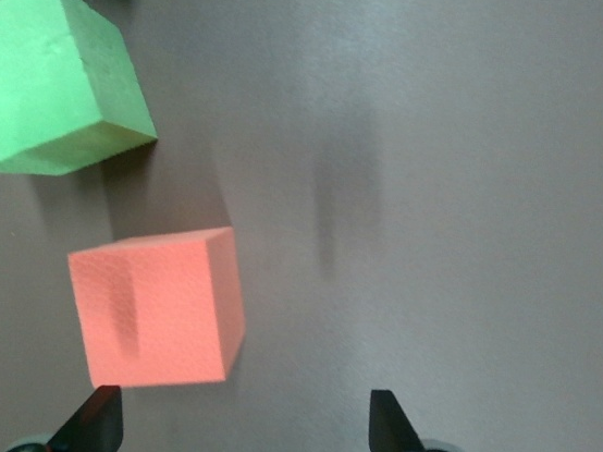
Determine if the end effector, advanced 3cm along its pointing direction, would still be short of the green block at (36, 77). No.
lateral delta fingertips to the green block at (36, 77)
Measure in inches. left by 3
